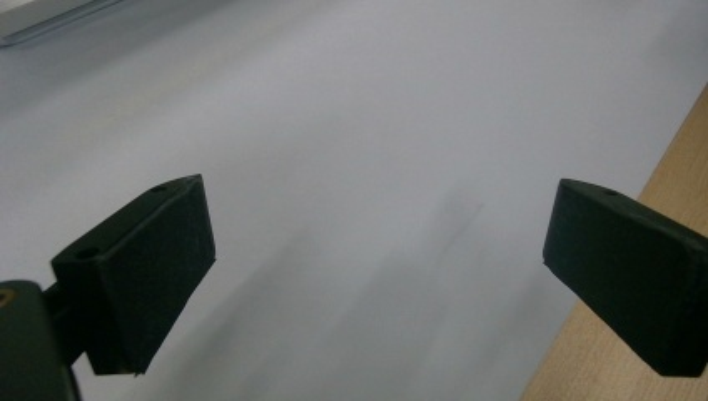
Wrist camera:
Judging from the image, how far is point (628, 279) from point (645, 162)? Give it in centimeters. Format: JSON Answer: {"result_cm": 11.6}
Out of point (645, 162) and point (628, 279), which one is the farther away? Format: JSON Answer: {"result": "point (645, 162)"}
How far away does point (648, 152) sit from the point where this was shot? Give it in centimeters. Format: JSON Answer: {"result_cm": 16.0}
How much distance separates the camera from point (298, 121)? Give it in centimeters. Format: JSON Answer: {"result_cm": 15.7}
Quick one: depth of point (423, 343)? Give it in centimeters. Format: JSON Answer: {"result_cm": 11.4}
